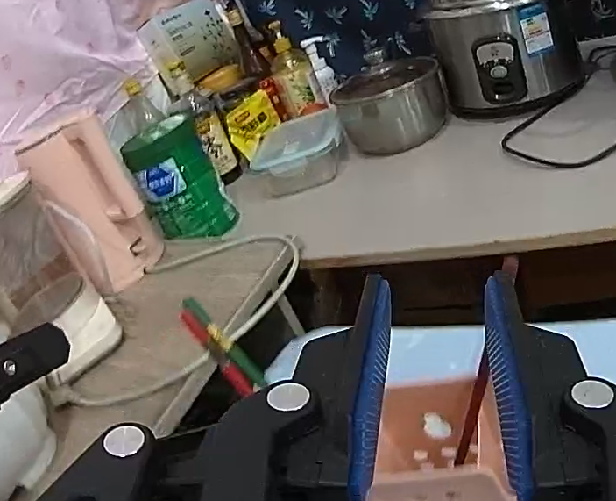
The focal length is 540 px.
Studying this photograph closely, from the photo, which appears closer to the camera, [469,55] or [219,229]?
[469,55]

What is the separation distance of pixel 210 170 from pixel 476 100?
42.7 centimetres

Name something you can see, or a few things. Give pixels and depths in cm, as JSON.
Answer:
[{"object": "red chopstick", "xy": [471, 411], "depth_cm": 28.6}, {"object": "holder", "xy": [450, 500], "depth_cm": 25.5}]

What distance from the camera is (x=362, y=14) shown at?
1106 mm

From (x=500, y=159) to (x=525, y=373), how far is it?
668 millimetres

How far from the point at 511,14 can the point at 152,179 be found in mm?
579

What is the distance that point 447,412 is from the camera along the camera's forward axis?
30.5cm

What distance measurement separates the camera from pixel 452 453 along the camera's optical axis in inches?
12.66

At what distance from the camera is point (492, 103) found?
77.7cm

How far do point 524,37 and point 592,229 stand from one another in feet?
1.171

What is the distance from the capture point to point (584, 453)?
6.8 cm

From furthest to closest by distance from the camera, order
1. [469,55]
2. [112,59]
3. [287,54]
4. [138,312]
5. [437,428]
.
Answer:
[287,54] → [112,59] → [469,55] → [138,312] → [437,428]

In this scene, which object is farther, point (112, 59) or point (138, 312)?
point (112, 59)

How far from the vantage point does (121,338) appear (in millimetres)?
638

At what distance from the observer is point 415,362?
514 millimetres

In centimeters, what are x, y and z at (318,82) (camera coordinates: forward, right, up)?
(106.0, 1.5, 33.4)

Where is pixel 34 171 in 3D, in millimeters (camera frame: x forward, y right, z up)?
(663, -374, 87)

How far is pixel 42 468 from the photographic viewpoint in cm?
48.1
